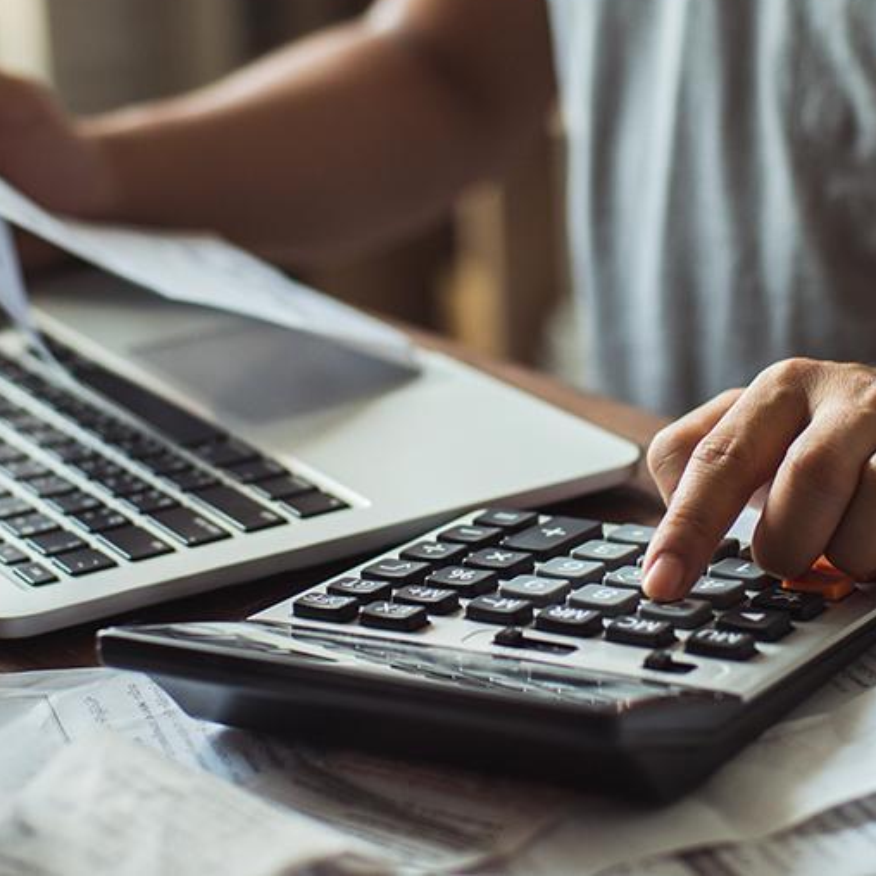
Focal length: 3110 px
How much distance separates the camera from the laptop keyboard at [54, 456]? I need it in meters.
0.865
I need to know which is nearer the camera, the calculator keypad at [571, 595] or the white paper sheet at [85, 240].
calculator keypad
